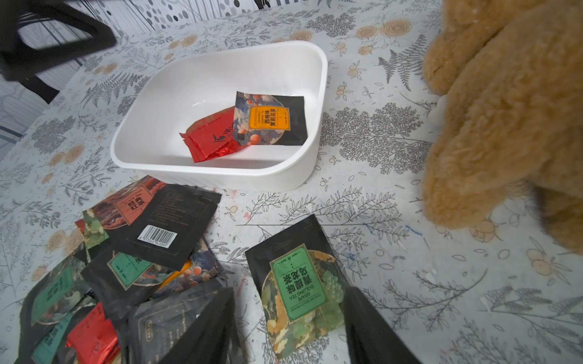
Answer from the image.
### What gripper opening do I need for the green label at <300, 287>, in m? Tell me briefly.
The green label at <300, 287>: about 0.036 meters.

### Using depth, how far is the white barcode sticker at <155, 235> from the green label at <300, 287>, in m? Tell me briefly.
About 0.156 meters, straight-line.

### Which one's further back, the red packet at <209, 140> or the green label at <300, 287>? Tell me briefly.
The red packet sits farther back.

